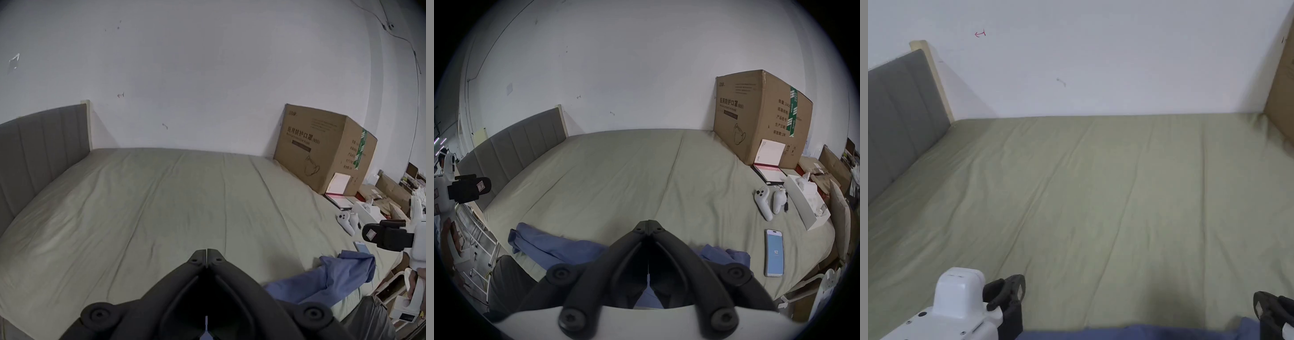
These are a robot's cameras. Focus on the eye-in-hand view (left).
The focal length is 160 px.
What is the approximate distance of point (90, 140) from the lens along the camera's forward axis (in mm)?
941

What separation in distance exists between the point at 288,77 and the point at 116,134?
1.42 m

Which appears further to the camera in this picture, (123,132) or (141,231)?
(123,132)

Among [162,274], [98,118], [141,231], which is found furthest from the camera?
[98,118]

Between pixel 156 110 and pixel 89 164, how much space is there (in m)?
0.57

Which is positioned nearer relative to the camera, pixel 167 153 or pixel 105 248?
pixel 105 248

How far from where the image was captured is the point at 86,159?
30.49 inches

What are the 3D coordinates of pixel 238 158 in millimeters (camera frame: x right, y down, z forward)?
(184, -89, 1133)

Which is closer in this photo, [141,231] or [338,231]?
[141,231]

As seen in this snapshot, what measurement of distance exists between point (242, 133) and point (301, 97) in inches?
26.04

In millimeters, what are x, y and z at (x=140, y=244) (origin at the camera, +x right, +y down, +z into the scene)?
(-181, 185, 336)

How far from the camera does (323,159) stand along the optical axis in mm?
797

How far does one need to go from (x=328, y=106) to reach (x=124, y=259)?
6.125 feet

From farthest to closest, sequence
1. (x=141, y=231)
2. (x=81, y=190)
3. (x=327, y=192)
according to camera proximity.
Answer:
(x=327, y=192) > (x=81, y=190) > (x=141, y=231)

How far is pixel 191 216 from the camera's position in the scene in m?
0.47

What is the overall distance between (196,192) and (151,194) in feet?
0.58

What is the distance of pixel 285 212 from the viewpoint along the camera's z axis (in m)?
0.57

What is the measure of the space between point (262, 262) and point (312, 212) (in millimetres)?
411

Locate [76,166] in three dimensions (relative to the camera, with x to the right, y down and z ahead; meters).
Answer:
(-0.783, -0.049, 0.680)

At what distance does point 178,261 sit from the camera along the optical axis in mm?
315

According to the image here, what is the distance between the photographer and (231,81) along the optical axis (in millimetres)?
1024

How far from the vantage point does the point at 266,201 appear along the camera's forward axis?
2.056ft

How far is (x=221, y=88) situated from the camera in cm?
103.6
